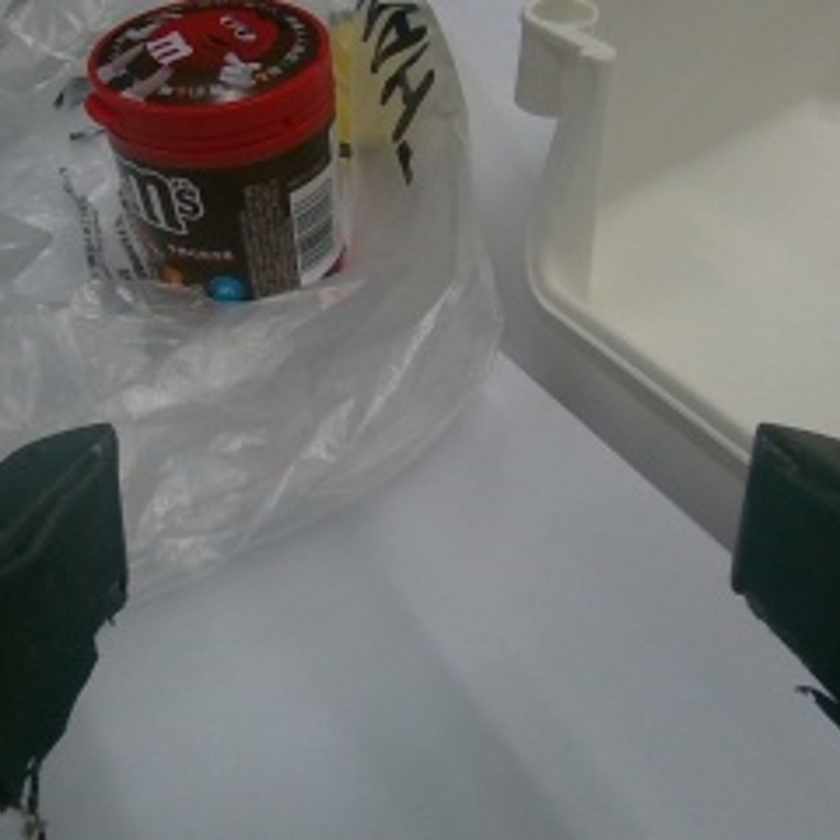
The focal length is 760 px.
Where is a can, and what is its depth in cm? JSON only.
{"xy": [211, 71], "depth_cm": 18.8}
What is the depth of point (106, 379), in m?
0.188
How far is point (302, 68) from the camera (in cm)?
19.0
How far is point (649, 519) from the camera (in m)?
0.190
